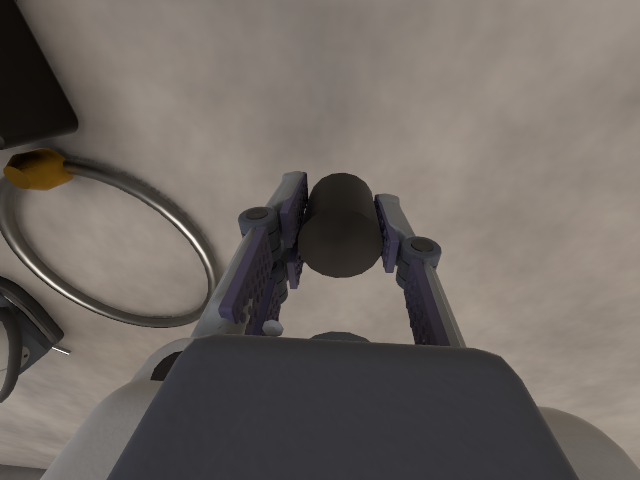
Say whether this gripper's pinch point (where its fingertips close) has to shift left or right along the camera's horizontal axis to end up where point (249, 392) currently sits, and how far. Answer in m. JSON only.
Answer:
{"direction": "left", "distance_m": 0.017}

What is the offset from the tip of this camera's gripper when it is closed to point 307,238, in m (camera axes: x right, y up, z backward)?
(-0.017, -0.009, 0.019)

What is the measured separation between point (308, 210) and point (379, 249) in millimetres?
39

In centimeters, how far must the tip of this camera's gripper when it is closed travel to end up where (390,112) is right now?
13.5

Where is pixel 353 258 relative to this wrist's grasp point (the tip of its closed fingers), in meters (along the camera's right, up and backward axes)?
(0.005, -0.018, 0.014)

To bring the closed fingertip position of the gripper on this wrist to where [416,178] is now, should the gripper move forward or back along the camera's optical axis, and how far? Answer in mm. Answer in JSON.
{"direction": "forward", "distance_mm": 107}

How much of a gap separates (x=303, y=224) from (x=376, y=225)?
32 millimetres

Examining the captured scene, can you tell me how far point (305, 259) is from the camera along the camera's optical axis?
12.0cm

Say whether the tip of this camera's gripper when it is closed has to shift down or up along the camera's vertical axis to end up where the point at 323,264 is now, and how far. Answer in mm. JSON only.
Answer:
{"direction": "down", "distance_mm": 22}

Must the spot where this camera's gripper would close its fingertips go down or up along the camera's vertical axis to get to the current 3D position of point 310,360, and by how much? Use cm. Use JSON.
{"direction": "down", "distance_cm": 2.0}

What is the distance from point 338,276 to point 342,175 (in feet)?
0.18

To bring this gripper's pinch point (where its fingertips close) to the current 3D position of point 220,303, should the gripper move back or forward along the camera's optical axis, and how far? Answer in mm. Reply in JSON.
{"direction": "back", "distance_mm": 73}

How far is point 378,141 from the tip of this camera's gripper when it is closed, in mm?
129

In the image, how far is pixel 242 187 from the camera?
0.26m

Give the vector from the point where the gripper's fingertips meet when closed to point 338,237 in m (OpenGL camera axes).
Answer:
(-0.003, -0.008, 0.021)

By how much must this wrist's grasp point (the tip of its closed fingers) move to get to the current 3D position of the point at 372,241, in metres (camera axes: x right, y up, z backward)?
(0.013, -0.010, 0.021)

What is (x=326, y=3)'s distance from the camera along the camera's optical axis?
17.3 cm

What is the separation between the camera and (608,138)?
0.680 ft

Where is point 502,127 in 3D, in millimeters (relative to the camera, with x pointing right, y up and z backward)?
(156, 96, -209)

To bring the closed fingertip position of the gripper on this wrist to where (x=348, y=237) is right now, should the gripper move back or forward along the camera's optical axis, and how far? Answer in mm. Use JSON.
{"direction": "back", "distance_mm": 21}
